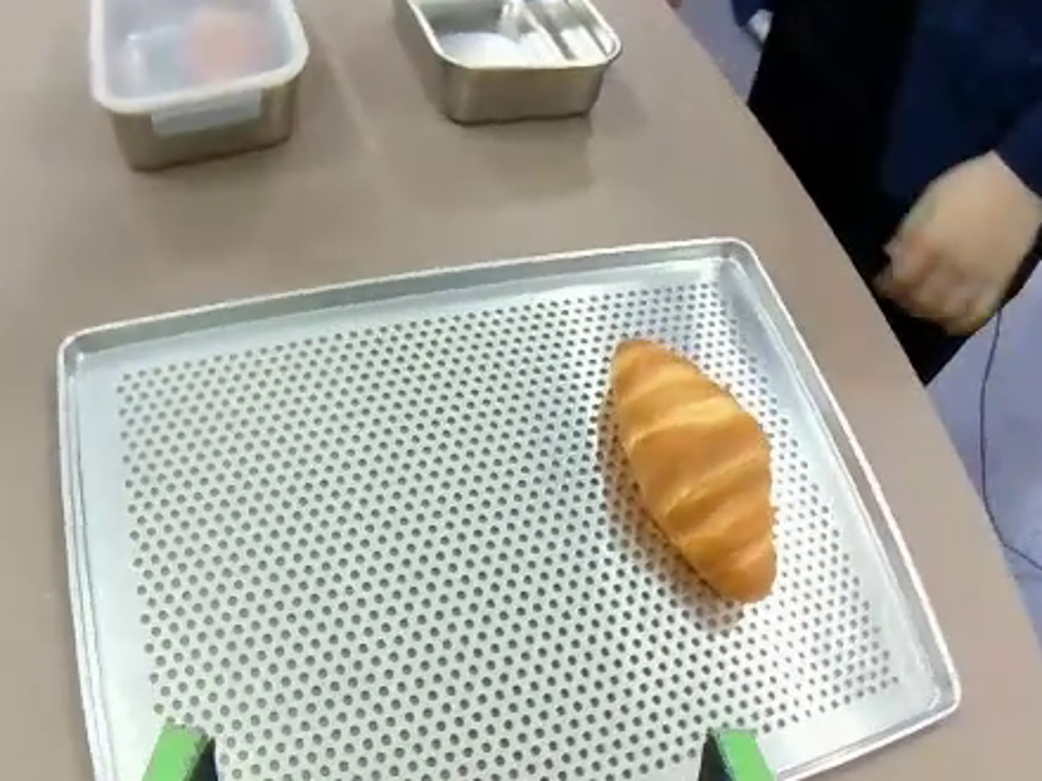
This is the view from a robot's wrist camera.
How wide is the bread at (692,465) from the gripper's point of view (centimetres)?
6.8 centimetres.
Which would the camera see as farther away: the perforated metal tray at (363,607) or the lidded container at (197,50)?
The lidded container.
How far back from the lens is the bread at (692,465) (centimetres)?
38.2 centimetres.
